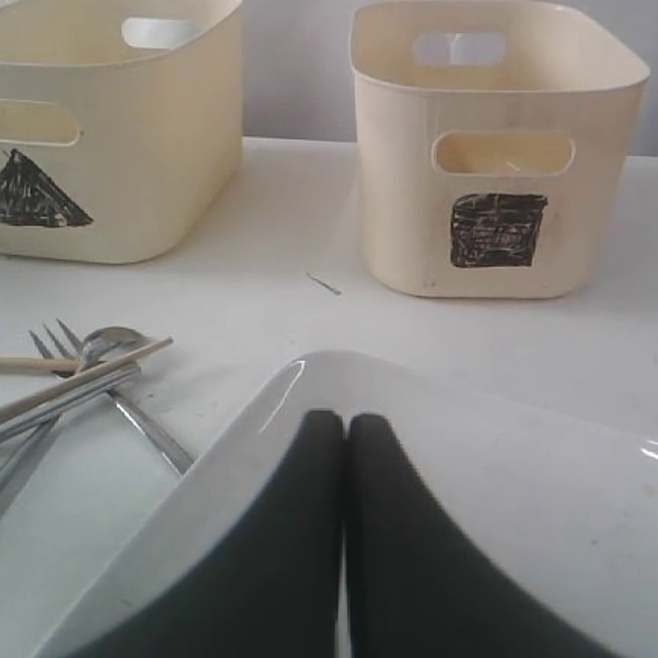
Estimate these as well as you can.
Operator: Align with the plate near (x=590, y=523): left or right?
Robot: From what I can see, right.
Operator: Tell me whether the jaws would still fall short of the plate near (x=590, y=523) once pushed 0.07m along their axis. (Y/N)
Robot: Y
